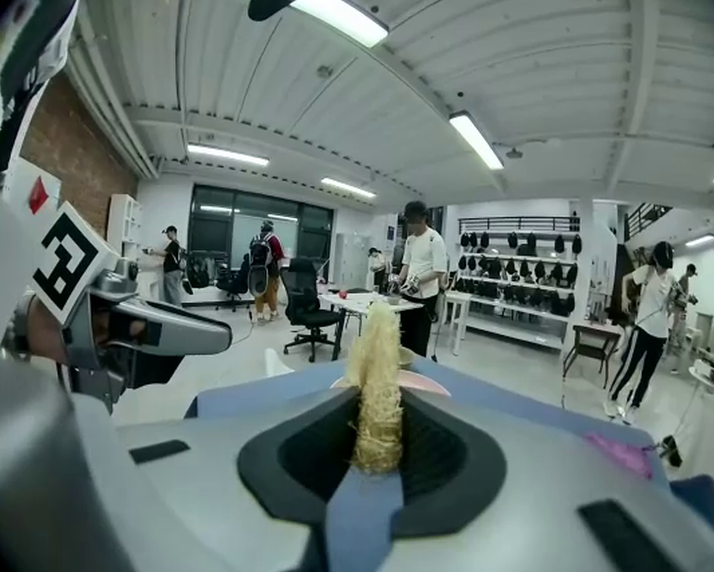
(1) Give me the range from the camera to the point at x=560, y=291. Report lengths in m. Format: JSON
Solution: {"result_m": 2.02}
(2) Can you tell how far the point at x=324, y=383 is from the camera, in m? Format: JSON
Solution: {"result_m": 0.45}
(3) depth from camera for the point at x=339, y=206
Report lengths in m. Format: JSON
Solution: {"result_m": 5.10}
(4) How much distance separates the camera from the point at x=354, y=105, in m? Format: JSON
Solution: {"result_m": 1.81}
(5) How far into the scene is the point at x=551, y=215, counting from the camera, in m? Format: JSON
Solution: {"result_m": 4.80}
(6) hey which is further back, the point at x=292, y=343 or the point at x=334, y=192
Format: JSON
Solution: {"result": "point at x=334, y=192"}
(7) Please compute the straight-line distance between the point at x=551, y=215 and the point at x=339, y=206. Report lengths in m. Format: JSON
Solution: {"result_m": 6.96}
